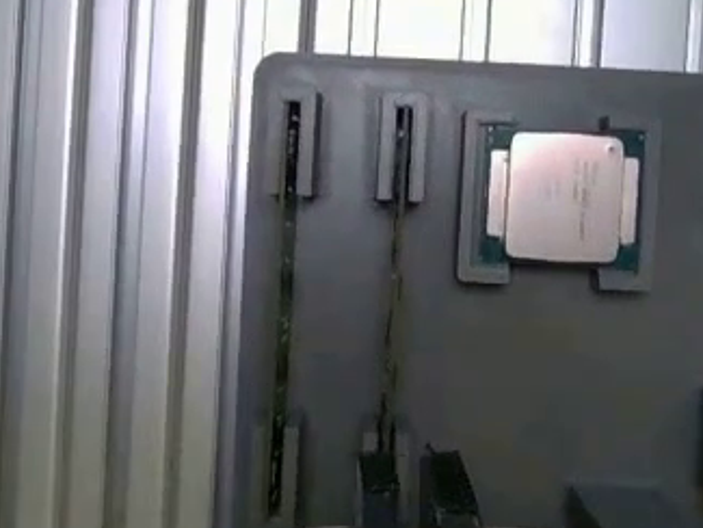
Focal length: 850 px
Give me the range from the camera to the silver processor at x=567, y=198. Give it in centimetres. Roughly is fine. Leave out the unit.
28
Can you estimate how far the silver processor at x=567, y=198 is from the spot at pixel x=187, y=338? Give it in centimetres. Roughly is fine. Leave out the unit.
14
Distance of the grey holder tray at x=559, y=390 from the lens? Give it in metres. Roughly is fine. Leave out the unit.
0.30
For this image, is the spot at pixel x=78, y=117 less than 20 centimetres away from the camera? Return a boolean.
False
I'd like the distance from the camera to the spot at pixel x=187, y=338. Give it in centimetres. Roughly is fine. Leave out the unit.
30
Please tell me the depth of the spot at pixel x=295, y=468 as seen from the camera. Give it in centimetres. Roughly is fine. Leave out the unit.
28
